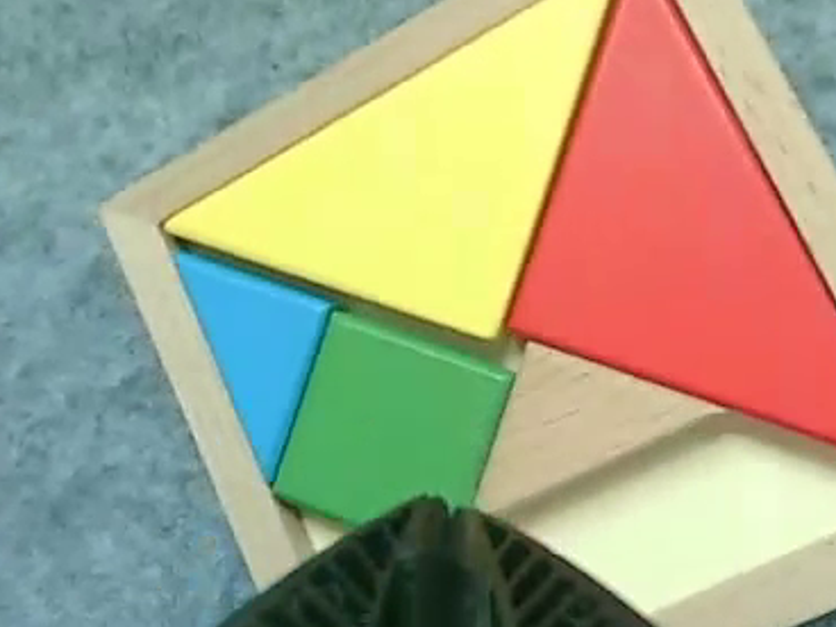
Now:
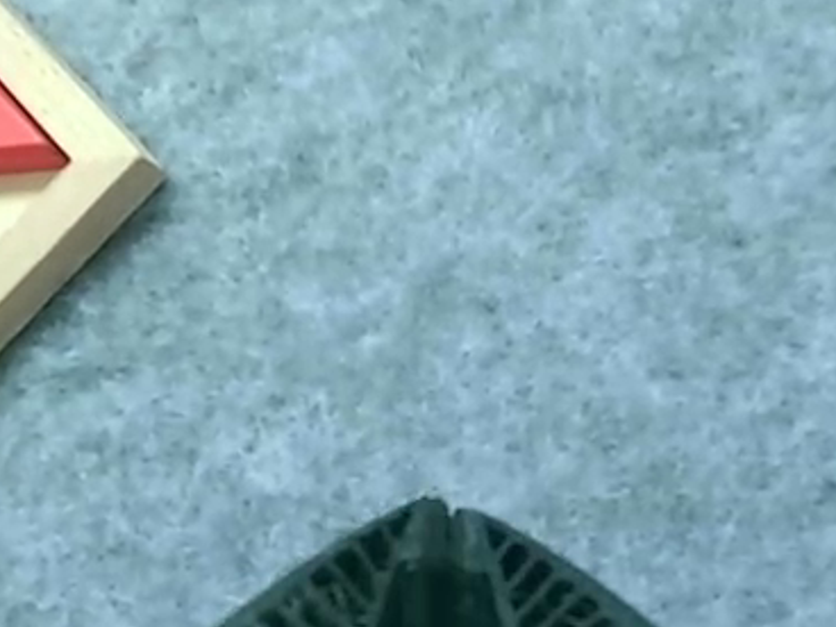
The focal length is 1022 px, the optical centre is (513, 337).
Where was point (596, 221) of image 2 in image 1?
out of view
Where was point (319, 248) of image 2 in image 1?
out of view
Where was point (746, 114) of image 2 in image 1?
out of view
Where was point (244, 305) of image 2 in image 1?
out of view
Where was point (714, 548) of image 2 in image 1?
out of view
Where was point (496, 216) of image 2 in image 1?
out of view
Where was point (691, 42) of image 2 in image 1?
out of view
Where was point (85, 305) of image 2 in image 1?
out of view
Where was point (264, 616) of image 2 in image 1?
on the gripper
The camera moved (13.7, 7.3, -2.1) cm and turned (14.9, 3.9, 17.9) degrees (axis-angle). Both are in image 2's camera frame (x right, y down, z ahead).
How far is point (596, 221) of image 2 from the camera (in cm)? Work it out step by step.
Same point in image 1: out of view, so can't triangulate
Estimated depth ≈ 15.5 cm
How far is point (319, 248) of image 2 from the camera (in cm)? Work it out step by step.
Same point in image 1: out of view, so can't triangulate
Estimated depth ≈ 16.6 cm
